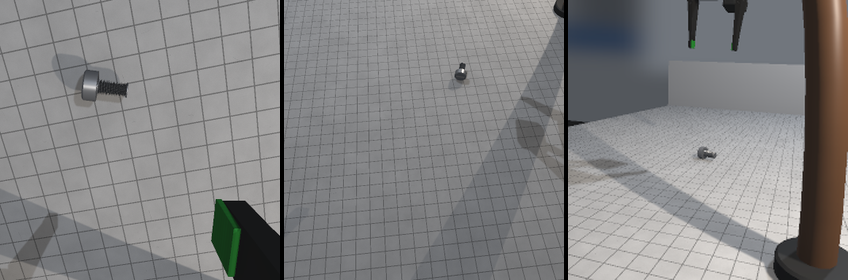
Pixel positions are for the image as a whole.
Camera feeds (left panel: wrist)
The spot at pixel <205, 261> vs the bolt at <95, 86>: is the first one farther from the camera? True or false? True
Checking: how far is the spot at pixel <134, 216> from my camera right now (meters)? 0.409 meters
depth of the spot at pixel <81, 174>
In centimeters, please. 39.0 centimeters
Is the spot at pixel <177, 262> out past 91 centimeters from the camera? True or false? False
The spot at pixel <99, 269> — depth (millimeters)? 431 millimeters
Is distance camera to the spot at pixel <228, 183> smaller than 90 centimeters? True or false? True
